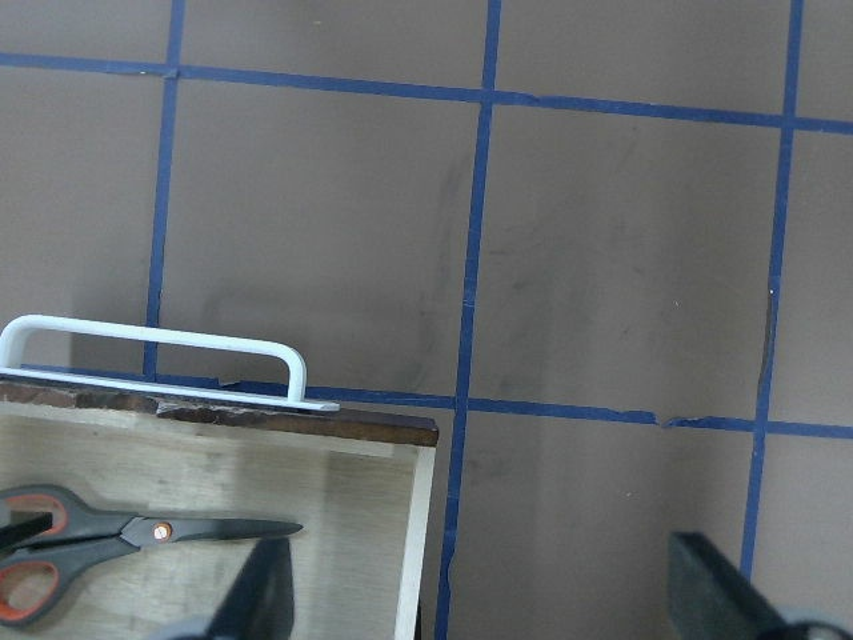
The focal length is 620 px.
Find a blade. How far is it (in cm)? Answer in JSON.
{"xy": [143, 532], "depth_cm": 35.9}
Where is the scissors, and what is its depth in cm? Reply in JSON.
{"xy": [87, 536], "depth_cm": 35.7}
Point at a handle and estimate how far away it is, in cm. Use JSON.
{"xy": [21, 327], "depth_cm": 33.5}
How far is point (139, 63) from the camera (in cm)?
47.4
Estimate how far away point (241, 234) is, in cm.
48.0
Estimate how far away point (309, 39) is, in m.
0.48
